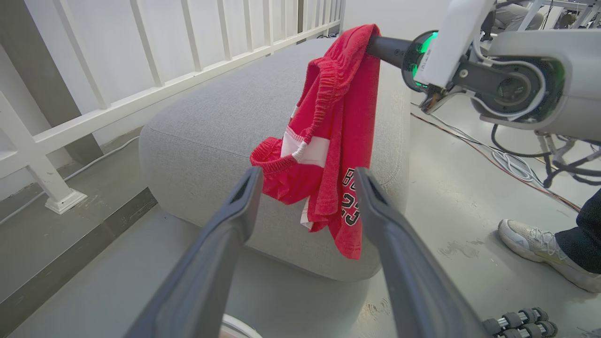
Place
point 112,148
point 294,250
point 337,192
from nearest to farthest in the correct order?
point 337,192
point 294,250
point 112,148

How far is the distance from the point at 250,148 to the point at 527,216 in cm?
95.4

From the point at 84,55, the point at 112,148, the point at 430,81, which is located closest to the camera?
the point at 430,81

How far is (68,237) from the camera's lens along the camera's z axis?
0.498m

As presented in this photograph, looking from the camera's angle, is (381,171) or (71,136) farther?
(71,136)

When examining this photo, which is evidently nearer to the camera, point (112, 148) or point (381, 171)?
point (381, 171)

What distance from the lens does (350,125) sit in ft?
0.797

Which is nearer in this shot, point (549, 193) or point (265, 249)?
point (265, 249)

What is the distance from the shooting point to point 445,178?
886 mm

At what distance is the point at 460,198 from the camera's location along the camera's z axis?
799mm

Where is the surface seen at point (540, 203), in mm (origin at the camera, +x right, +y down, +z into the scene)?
(883, 156, 805)

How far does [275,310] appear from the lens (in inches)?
18.80

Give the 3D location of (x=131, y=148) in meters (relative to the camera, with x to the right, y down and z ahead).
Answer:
(-0.587, -0.046, 0.784)

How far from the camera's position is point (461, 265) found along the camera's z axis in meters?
0.591

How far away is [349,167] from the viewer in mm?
255

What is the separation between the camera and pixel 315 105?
8.88 inches

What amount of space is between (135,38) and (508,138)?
1822 millimetres

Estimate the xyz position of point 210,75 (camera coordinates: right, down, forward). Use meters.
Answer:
(-0.371, -0.354, 0.940)

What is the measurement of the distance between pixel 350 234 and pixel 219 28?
114.6cm

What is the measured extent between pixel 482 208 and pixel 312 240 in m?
0.713

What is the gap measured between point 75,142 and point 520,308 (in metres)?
1.314

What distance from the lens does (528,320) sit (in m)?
0.300

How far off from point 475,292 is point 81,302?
0.891m
